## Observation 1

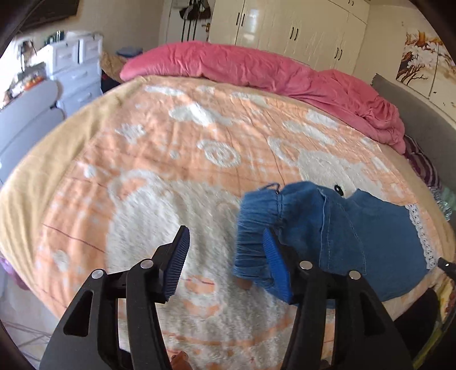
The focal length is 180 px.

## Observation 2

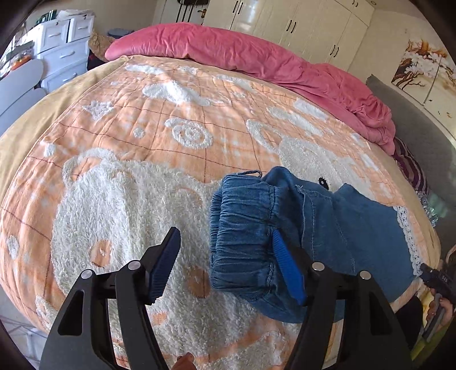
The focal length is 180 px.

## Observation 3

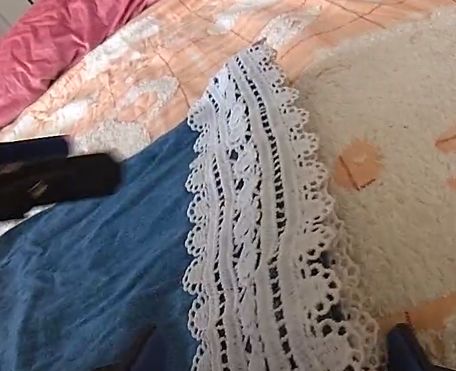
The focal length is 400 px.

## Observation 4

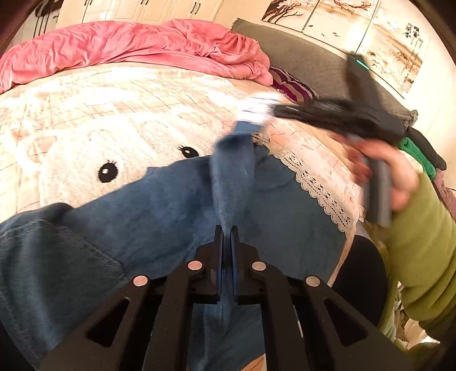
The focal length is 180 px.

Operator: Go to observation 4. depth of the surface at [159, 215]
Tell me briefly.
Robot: It's roughly 13.1 cm from the lens.
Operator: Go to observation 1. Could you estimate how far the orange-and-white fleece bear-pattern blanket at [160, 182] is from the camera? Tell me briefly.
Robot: The camera is 21.4 cm from the orange-and-white fleece bear-pattern blanket at [160, 182].
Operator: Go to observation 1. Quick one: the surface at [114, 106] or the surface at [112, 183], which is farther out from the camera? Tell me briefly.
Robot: The surface at [114, 106] is further.
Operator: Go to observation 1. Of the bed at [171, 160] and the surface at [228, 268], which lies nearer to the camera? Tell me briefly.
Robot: Going with the surface at [228, 268].
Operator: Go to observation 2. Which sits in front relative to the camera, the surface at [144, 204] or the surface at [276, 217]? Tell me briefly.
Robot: The closer one is the surface at [276, 217].
